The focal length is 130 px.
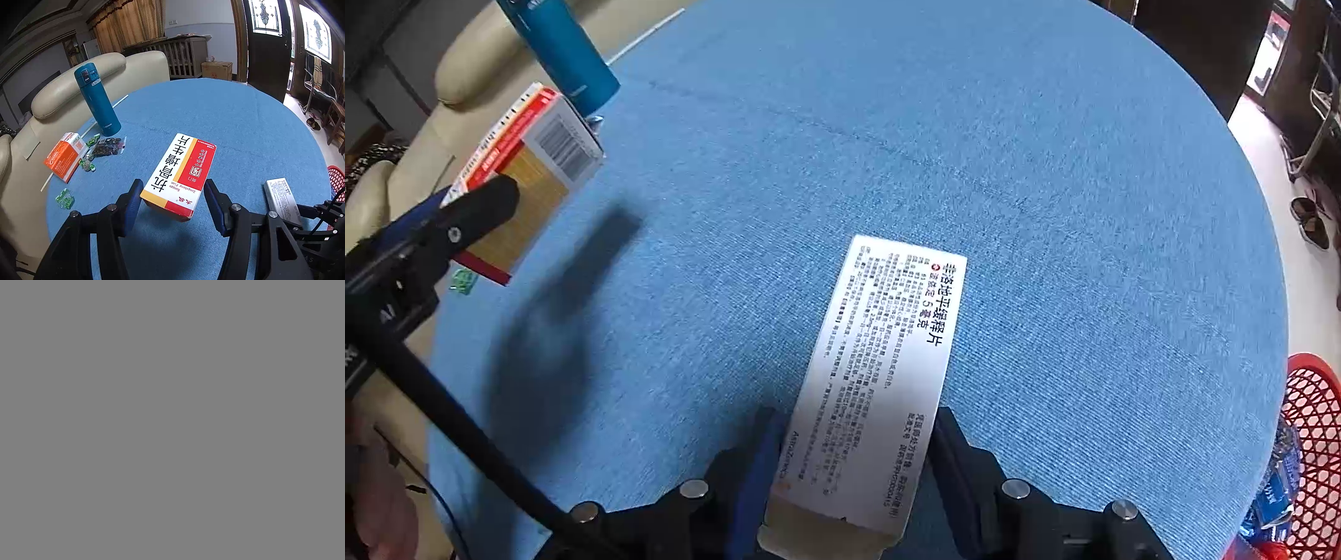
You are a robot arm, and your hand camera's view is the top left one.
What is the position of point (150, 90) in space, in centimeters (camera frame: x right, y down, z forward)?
(-10.2, -26.9, 57.4)

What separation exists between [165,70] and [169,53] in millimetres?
1270

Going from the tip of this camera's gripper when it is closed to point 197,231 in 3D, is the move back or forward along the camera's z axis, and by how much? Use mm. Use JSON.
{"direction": "forward", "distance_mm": 36}

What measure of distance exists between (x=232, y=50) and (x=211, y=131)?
7.580 ft

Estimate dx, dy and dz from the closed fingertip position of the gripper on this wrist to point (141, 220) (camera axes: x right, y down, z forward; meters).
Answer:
(-0.051, 0.085, 0.061)

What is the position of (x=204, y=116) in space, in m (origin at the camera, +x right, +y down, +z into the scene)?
(0.091, -0.089, 0.358)

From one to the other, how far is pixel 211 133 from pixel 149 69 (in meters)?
0.634

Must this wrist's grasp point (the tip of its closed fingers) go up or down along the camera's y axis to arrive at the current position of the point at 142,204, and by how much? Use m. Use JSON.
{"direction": "down", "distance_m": 0.064}

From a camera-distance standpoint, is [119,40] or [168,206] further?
[119,40]

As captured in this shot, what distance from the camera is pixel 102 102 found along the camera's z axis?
1.003 feet

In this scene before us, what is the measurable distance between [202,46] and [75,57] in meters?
3.780

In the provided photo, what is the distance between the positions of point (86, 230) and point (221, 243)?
174 mm

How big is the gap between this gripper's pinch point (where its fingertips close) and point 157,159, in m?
0.150

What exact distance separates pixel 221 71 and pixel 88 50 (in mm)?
3850

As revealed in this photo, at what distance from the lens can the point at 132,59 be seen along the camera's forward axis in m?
0.611

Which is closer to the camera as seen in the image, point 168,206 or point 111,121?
point 168,206

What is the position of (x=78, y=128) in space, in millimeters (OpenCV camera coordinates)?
(-416, -89, 475)

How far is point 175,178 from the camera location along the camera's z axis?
0.366 feet

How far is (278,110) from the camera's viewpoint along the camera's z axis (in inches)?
13.03

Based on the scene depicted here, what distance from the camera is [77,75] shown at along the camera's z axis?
0.225 metres

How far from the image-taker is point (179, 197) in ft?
0.333

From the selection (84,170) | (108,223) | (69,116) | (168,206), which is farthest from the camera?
(69,116)

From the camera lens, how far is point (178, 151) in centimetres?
12.9

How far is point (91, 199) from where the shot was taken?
0.229m

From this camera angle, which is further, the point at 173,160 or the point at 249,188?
the point at 249,188

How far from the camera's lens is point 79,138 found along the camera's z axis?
11.86 inches

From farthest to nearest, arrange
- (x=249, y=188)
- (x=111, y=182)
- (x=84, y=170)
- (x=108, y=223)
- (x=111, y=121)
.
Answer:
(x=111, y=121) → (x=84, y=170) → (x=111, y=182) → (x=249, y=188) → (x=108, y=223)
